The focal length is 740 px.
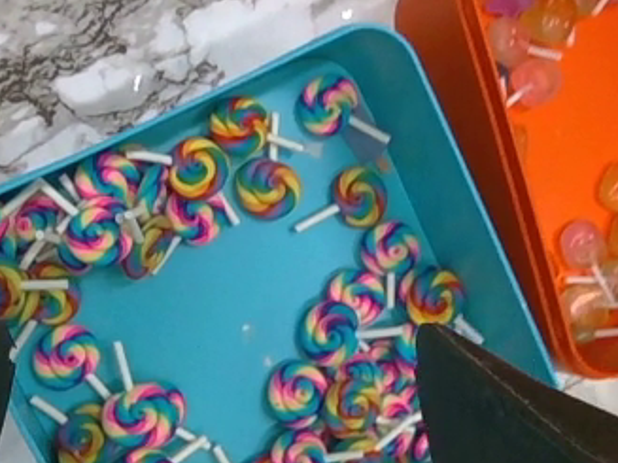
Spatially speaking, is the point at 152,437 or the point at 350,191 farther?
the point at 350,191

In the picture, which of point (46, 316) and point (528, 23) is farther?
point (528, 23)

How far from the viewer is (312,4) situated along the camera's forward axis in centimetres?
32.6

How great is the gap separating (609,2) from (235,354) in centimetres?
24.6

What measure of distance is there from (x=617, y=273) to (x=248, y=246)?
0.589 ft

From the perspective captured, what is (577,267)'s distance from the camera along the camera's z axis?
361mm

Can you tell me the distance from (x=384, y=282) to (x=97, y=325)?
0.124 m

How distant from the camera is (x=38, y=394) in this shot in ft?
0.922

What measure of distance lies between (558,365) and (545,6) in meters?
0.159

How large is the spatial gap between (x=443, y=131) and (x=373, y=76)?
0.045 meters

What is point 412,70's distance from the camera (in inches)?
11.04

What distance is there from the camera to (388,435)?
1.001 feet

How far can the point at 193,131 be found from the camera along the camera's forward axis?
0.987 feet

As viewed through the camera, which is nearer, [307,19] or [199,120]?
[199,120]

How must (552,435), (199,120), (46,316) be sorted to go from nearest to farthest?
(552,435)
(46,316)
(199,120)

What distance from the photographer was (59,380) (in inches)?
11.01

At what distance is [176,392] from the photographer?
295mm

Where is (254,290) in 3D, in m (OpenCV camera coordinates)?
(-0.024, 0.025, 0.311)

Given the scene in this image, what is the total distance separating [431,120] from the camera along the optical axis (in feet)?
0.937

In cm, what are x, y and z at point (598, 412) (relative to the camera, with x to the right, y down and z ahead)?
(3.7, 2.4, 10.0)

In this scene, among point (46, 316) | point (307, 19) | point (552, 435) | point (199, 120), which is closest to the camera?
point (552, 435)

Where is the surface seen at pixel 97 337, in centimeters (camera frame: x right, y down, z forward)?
(-8.5, 4.3, 29.0)

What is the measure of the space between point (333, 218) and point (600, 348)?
0.431ft
